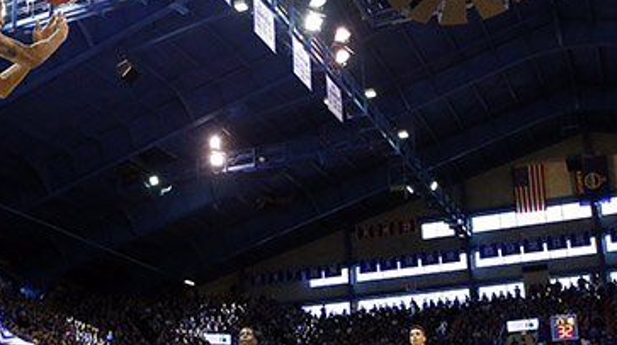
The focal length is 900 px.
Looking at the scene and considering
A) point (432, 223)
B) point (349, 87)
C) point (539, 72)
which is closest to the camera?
point (349, 87)

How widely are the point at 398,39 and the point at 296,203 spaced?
12232mm

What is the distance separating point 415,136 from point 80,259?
594 inches

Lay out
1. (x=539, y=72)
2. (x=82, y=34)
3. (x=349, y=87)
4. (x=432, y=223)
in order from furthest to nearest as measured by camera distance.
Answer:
1. (x=432, y=223)
2. (x=539, y=72)
3. (x=349, y=87)
4. (x=82, y=34)

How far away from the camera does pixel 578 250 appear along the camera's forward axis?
44.2 meters

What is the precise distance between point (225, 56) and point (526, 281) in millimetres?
22970

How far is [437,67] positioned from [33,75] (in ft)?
50.2

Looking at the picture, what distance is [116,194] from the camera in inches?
1369

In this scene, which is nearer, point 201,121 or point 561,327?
point 201,121

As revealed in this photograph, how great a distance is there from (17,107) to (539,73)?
21.5 meters

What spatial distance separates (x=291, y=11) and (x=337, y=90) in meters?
3.84

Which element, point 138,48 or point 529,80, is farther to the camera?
point 529,80

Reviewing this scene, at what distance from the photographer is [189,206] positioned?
3552 cm

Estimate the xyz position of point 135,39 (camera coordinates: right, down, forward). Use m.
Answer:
(-4.84, -3.69, 24.95)

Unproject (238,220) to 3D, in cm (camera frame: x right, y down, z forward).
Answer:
(-326, 222, 4162)

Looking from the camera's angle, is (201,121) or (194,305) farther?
(194,305)

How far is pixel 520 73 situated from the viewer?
3722 centimetres

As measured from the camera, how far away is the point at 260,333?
4249cm

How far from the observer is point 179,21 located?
24707 millimetres

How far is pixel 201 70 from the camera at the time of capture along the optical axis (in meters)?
28.4

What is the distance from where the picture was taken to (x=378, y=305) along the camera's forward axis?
46.7m

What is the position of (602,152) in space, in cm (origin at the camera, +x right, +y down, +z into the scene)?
(1433, -98, 4448)

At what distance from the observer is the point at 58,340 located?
1220 inches
